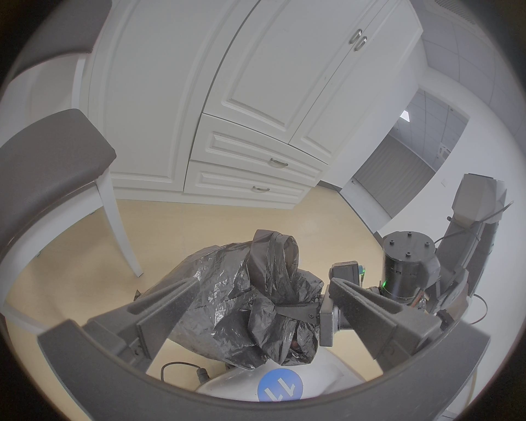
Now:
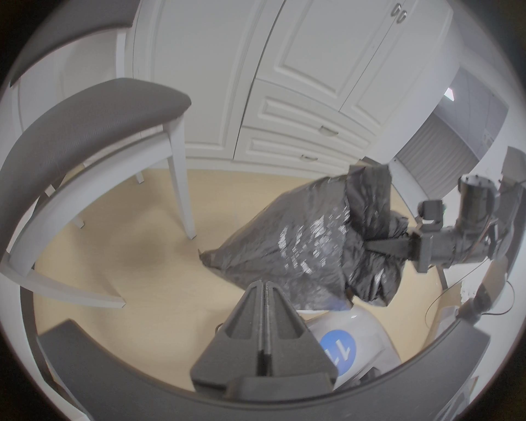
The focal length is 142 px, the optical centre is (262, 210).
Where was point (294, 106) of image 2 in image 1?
[242, 141]
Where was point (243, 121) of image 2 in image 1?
[191, 155]
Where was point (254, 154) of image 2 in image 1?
[205, 187]
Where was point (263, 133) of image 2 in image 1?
[212, 166]
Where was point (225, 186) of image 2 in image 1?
[174, 219]
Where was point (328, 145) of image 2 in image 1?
[279, 176]
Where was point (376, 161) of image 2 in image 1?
[333, 185]
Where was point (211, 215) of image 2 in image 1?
[159, 251]
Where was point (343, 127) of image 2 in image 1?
[293, 158]
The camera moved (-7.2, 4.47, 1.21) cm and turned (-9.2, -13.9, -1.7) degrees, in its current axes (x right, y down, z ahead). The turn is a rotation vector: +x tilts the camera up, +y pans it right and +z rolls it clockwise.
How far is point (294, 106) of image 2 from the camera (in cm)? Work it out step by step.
Same point in image 1: (242, 141)
Lens distortion: too large to triangulate
Estimated depth: about 46.9 cm
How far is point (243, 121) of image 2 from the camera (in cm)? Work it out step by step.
Same point in image 1: (191, 155)
Lens distortion: too large to triangulate
Estimated depth: about 49.1 cm
